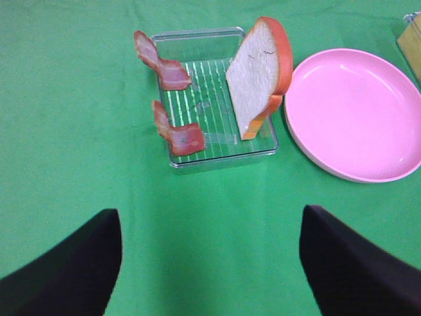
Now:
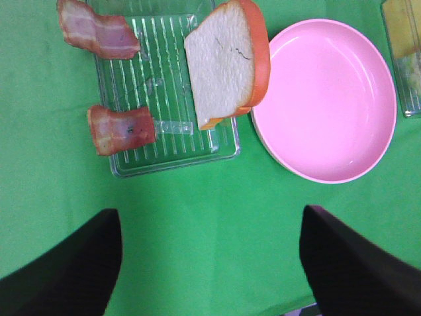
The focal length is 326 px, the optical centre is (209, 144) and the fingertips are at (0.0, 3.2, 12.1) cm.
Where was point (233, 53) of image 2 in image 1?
[262, 56]
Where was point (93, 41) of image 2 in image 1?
[157, 66]
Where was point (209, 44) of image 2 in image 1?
[244, 63]
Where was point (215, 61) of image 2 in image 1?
[249, 72]
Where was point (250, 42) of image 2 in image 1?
[273, 40]
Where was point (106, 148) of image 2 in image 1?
[165, 133]
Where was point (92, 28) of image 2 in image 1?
[156, 57]
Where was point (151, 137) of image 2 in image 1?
[201, 145]
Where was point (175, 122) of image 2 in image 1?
[221, 134]
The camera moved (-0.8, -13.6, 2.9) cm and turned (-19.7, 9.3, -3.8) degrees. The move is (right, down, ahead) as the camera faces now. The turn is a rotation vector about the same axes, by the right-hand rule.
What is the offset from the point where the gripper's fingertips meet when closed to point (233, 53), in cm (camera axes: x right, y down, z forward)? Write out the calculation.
Same point in image 1: (262, 56)
Lens distortion: small
Corrected for the turn = (262, 56) rotated by (19.7, -9.3, 3.8) degrees = (223, -77)
Disparity in y = -77 − 53 = -130 px
Pixels from centre = -77 − 144 = -221 px
Depth = (focal length × move down − pixels from centre × move ahead) / disparity = (326 × (-13.6) − (-221) × 2.9) / (-130) = (-4433.6 − (-640.9)) / (-130) = -3792.7 / (-130) = 29.2 cm
Right of the camera = (x − centre x) × depth / focal length = (233 − 209) × 29.2 / 326 = 2.1 cm
Down from the camera = (y − centre y) × depth / focal length = (53 − 144) × 29.2 / 326 = -8.2 cm
Offset = (right, down, depth) − fingertips = (2.1, -8.2, 29.2) − (0.0, 3.2, 12.1) = (2.1, -11.4, 17.1) cm
Between the fingers? no
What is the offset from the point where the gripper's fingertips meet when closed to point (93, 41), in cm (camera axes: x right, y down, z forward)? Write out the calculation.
Same point in image 1: (157, 66)
Lens distortion: small
Corrected for the turn = (157, 66) rotated by (19.7, -9.3, 3.8) degrees = (97, -82)
Disparity in y = -82 − 41 = -123 px
Pixels from centre = -82 − 144 = -226 px
Depth = (focal length × move down − pixels from centre × move ahead) / disparity = (326 × (-13.6) − (-226) × 2.9) / (-123) = (-4433.6 − (-655.4)) / (-123) = -3778.2 / (-123) = 30.7 cm
Right of the camera ≈ -10.8 cm
Down from the camera ≈ -9.6 cm
Offset = (right, down, depth) − fingertips = (-10.8, -9.6, 30.7) − (0.0, 3.2, 12.1) = (-10.8, -12.8, 18.6) cm
Between the fingers? no
